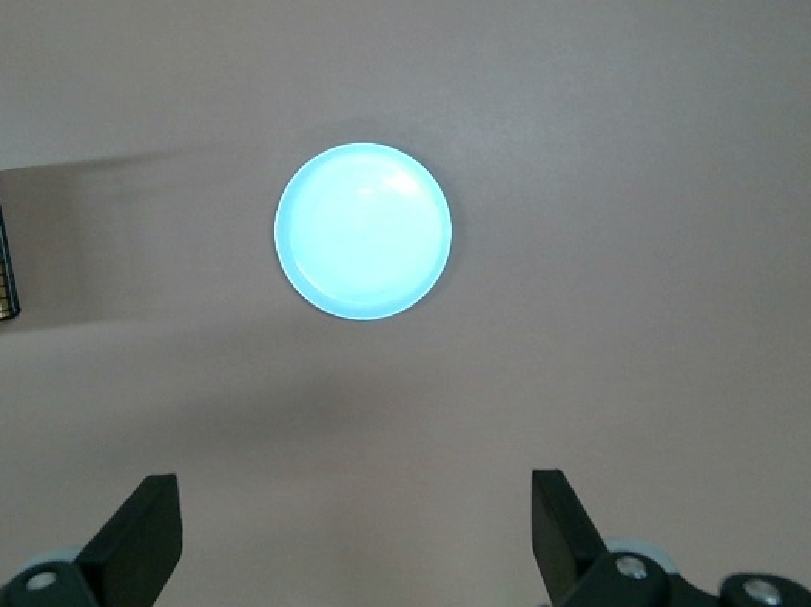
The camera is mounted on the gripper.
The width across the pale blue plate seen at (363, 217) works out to 18 cm.
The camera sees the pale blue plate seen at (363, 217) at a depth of 63 cm.
